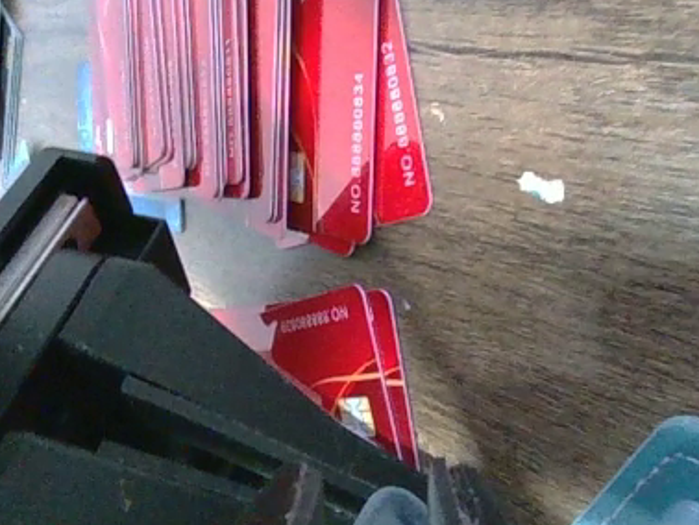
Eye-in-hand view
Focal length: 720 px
How far does point (587, 500) lie from the point of view of this shot? Answer: 11.0 centimeters.
How far does point (579, 100) lie from the point of view of this shot? Answer: 10.3 centimeters.
How far does point (0, 58) lie from the point of view of this shot? Answer: 34.2 centimeters.
How far does point (222, 169) lie from the point of view of this shot? Answer: 17.0 centimeters.
How far does point (441, 263) lie from the point of view of this shot? Answer: 12.9 centimeters.
How far does point (590, 167) lie from the point of view of this shot? Answer: 10.3 centimeters.
Let me know whether point (296, 196) is farther from the camera than 38 centimeters. Answer: No.
